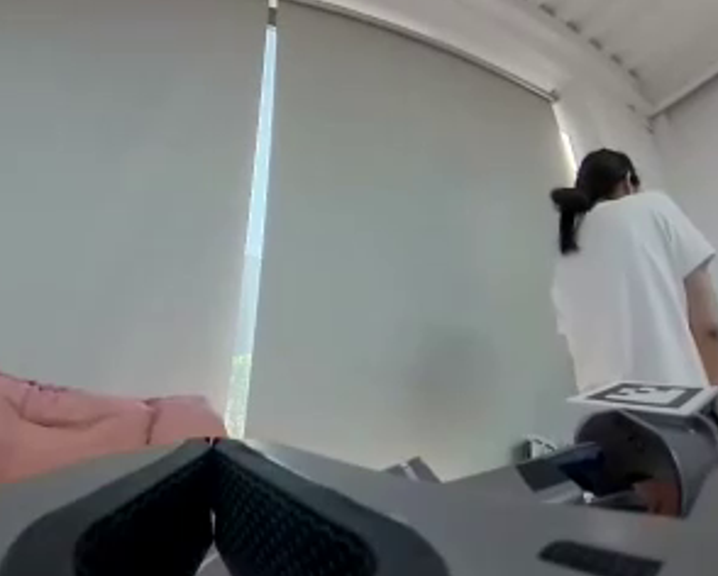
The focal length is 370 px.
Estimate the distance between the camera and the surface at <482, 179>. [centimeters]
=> 158.3
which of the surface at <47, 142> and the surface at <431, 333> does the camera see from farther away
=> surface at <431, 333>
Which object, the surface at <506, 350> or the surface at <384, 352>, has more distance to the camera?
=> surface at <506, 350>
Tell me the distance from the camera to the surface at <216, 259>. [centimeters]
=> 98.4
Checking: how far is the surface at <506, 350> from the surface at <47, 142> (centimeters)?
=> 174.2
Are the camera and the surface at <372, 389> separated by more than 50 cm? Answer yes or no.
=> yes
